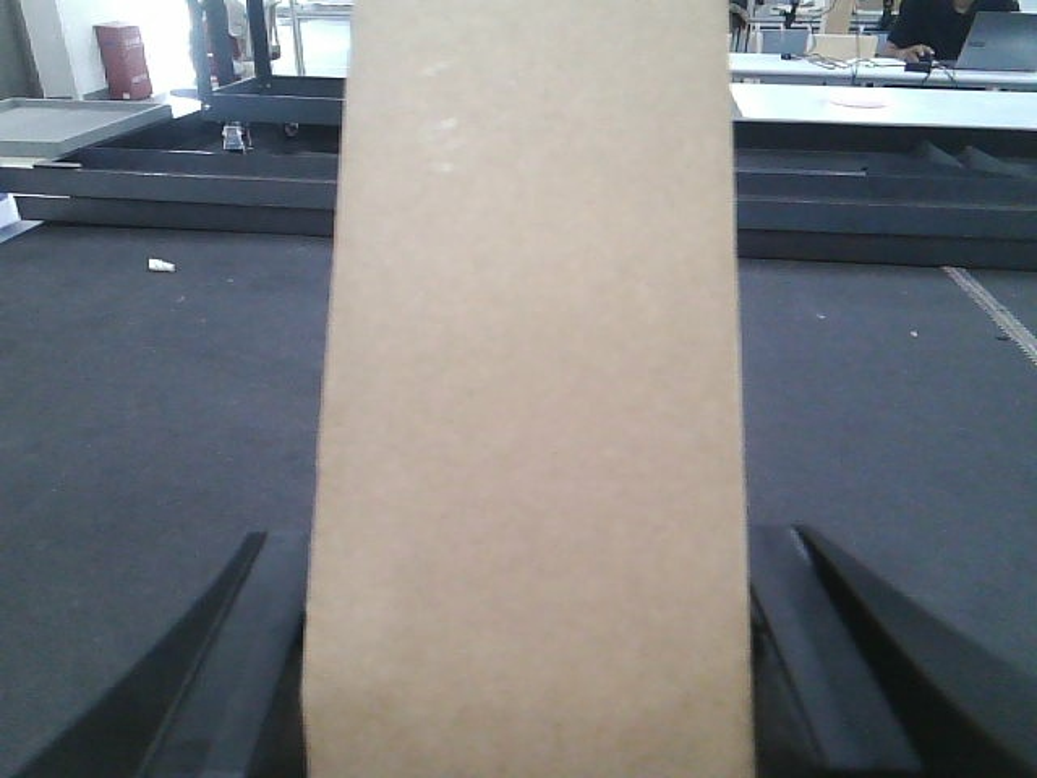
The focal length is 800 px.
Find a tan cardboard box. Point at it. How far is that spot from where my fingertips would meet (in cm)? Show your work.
Where the fingertips would meet: pixel (518, 562), depth ≈ 12.0 cm
Tan cardboard box: pixel (535, 407), depth ≈ 8.9 cm
Ahead = object depth − fingertip depth = 8.9 − 12.0 = -3.1 cm
Right of the fingertips ≈ 0.2 cm
Down from the fingertips ≈ -2.5 cm
Straight-line distance = √(ahead² + right² + down²) = √((-3.1)² + 0.2² + (-2.5)²) = 4.0 cm
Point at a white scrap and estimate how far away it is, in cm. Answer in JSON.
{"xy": [159, 265], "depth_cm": 103.5}
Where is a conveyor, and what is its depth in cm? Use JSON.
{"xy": [148, 407], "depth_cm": 73.6}
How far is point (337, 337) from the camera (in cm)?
8.9
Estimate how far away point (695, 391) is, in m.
0.087
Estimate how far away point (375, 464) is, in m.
0.086
